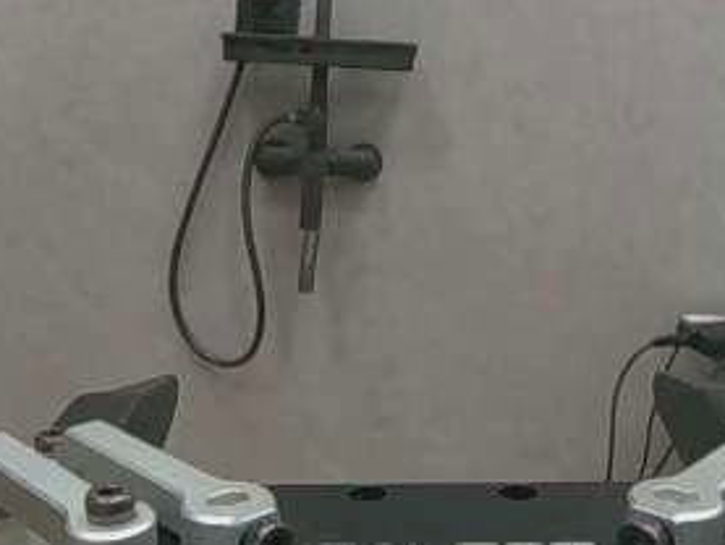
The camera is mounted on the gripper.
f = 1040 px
How far is the surface at <108, 328> located from the surface at <179, 142> (meters)?
approximately 0.32 m
Estimate the distance from the camera to the surface at <108, 328>. (Unit: meters)
approximately 1.65 m
I'd like the distance from the camera to the surface at <639, 441>. (Unit: meters)
approximately 1.64 m
